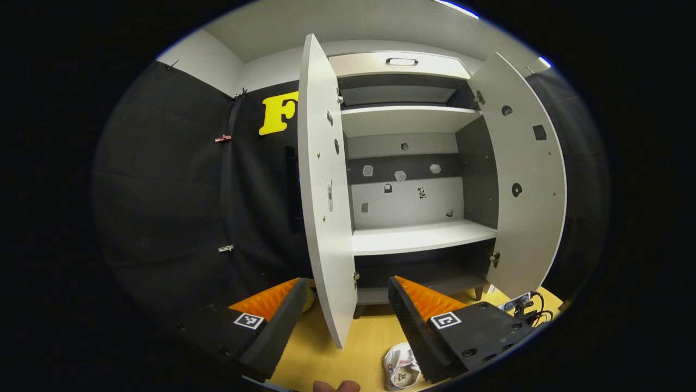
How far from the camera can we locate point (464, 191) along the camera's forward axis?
0.642m

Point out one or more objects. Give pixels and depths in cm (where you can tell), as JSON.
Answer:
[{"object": "shoe", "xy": [401, 366]}, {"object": "cabinet shelf", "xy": [418, 237], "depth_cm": 51.7}]

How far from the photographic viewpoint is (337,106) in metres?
0.404

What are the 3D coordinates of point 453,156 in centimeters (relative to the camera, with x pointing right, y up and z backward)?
(47.8, 21.4, -66.0)

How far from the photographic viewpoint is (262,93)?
882 mm

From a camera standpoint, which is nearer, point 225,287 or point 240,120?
point 225,287

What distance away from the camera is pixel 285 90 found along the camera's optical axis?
879mm

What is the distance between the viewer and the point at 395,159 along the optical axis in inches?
27.55

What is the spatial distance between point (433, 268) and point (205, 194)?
1133 mm

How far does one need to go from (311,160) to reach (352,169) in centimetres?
53.1

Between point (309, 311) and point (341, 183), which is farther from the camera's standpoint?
point (309, 311)

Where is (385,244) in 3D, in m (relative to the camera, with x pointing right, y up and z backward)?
(0.116, -0.158, -0.495)

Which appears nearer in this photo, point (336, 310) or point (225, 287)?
point (336, 310)

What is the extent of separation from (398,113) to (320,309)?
84.5 cm

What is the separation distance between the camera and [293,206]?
0.888m

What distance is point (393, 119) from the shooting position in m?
0.518

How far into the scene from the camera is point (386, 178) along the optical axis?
2.330ft

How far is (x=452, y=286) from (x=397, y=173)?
0.544m
